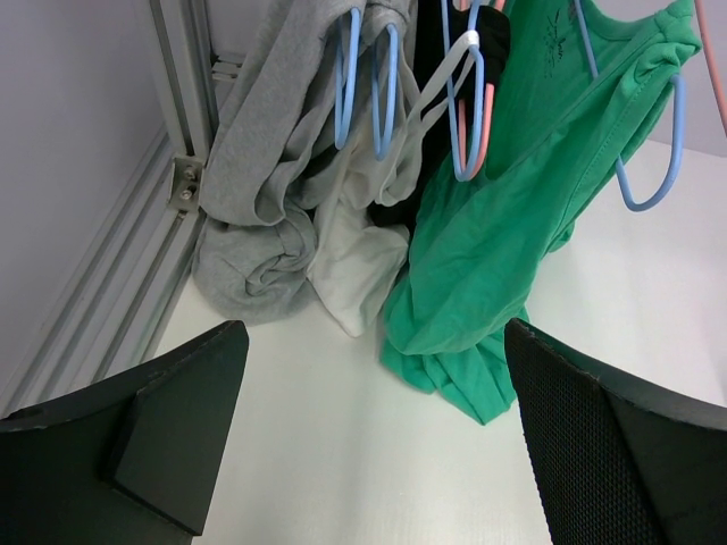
Question: Follow the gripper's pointing line: does it get within 0.05 meters of the black garment at (493, 23)? Answer yes or no.
Answer: No.

Question: Suppose you drive the end effector forward by 0.2 meters. Would you still come up short of the black garment at (493, 23)? Answer yes or no.
Answer: No.

Question: Relative to the TCP, is the grey garment at (248, 269) off to the right? Answer yes or no.
Answer: No.

Question: camera to the grey garment at (248, 269) distance pls
Report lengths in metres.
Answer: Close to 0.427 meters.

